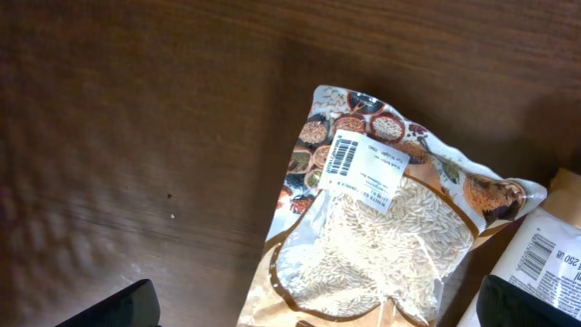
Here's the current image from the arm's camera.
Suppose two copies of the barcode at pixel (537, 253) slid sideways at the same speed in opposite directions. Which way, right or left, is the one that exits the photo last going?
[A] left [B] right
A

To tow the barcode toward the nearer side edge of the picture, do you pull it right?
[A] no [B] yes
B

